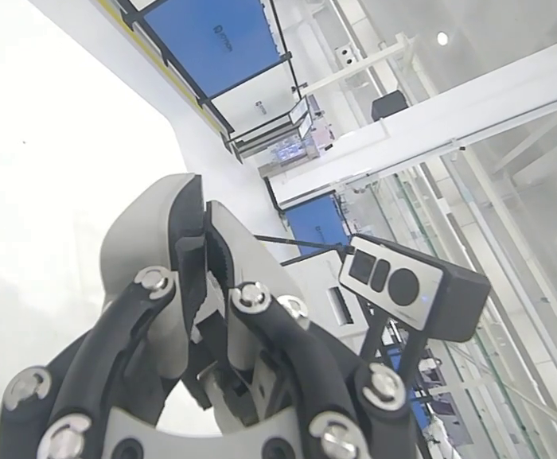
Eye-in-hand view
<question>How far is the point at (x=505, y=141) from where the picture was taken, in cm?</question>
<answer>Maybe 464.1 centimeters.</answer>
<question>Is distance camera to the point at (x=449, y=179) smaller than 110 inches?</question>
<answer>no</answer>
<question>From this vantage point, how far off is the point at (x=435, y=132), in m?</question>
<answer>About 3.656 meters from the camera.</answer>
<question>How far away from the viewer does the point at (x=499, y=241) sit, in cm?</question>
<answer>Roughly 512.2 centimeters.</answer>
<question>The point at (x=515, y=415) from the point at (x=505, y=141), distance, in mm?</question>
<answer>Best guess: 3418 millimeters.</answer>
